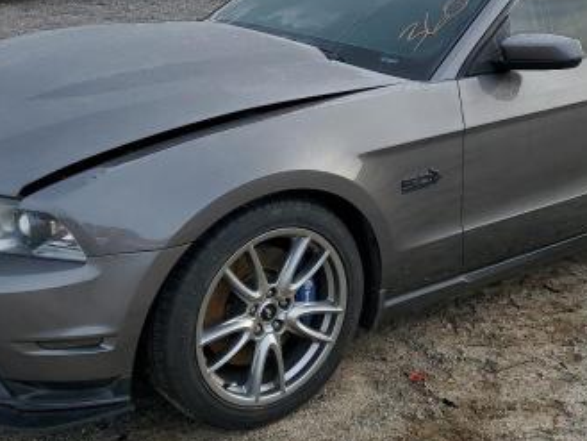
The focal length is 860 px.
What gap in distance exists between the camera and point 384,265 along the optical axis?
2882mm

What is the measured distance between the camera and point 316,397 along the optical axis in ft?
9.78

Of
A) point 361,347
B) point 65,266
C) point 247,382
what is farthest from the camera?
point 361,347

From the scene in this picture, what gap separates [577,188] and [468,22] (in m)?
0.84

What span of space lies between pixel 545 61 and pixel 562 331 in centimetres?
114

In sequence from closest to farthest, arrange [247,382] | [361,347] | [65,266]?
[65,266] < [247,382] < [361,347]

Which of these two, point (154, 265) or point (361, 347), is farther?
point (361, 347)

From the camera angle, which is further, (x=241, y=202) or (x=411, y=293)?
(x=411, y=293)

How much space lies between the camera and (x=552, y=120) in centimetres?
318

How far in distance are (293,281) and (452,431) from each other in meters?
0.71

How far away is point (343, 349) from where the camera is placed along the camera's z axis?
2.90 m

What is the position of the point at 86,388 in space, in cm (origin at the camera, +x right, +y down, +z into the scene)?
(-56, 45, 243)

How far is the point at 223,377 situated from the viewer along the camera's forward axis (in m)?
2.72

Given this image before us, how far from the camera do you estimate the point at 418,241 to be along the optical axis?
293 cm

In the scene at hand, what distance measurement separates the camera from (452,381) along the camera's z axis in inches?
121

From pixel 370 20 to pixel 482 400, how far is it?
4.83 feet

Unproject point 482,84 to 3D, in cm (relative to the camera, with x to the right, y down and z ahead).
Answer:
(68, -48, 300)

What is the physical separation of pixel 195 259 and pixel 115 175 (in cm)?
32

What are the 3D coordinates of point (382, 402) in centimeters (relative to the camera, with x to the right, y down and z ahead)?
(31, 61, 295)

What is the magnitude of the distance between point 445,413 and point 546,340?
688mm

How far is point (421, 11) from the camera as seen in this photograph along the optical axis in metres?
3.19

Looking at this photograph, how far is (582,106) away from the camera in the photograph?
3270 mm
